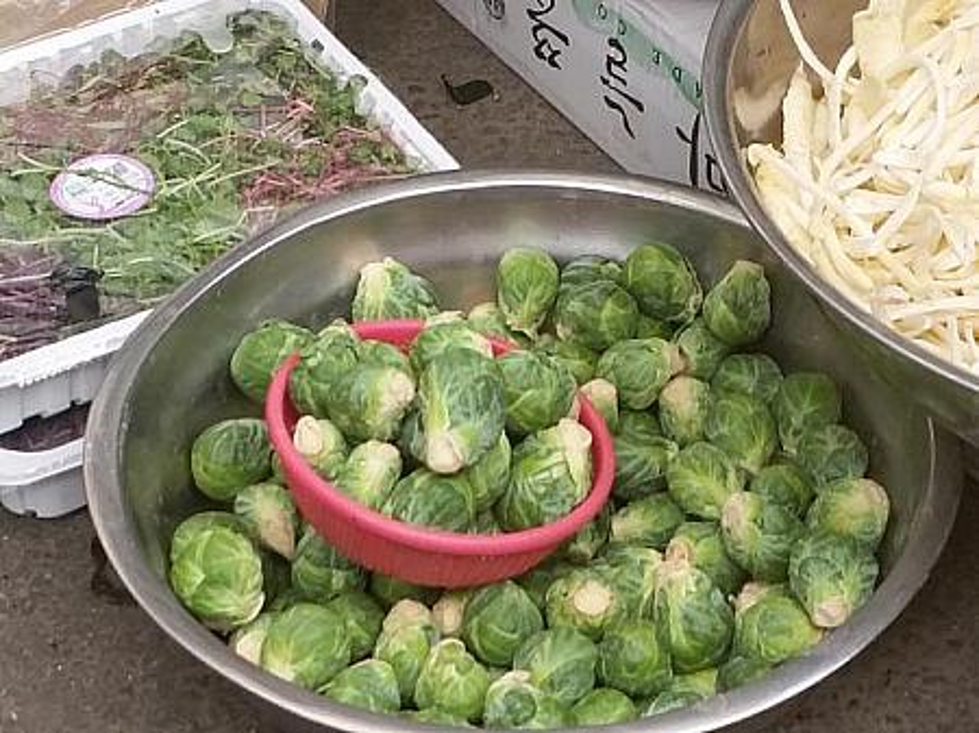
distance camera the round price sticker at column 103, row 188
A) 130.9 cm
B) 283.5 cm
A) 130.9 cm
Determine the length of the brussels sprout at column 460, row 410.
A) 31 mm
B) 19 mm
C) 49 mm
C) 49 mm
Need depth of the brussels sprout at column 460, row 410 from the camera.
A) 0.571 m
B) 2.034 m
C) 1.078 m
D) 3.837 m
C) 1.078 m
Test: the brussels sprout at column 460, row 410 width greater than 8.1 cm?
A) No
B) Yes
A) No
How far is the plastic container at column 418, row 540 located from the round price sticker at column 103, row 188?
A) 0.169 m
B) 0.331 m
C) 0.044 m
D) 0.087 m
B) 0.331 m
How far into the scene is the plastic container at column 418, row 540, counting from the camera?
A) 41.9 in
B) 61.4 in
A) 41.9 in
